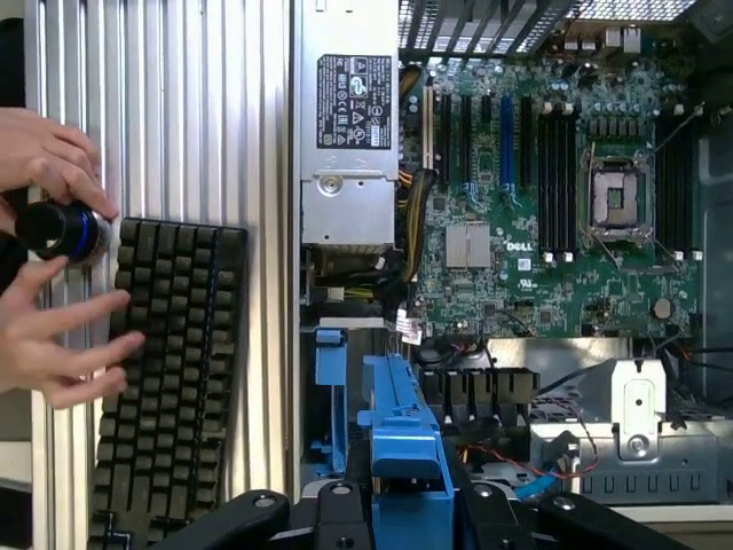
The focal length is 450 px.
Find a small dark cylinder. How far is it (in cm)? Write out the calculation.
Position in the image: (62, 229)
Edges: (60, 255), (62, 204)
Span in pixels = √((62 − 60)² + (255 − 204)²) = 51 px
Real span ≈ 4.9 cm
Depth = focal length × real span / span in pixels = 450 × 4.9 / 51 = 43.2 cm
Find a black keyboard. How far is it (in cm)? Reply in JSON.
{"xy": [173, 367], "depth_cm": 43.6}
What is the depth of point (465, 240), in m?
0.454
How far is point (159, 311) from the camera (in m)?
0.436
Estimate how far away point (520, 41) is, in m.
0.432
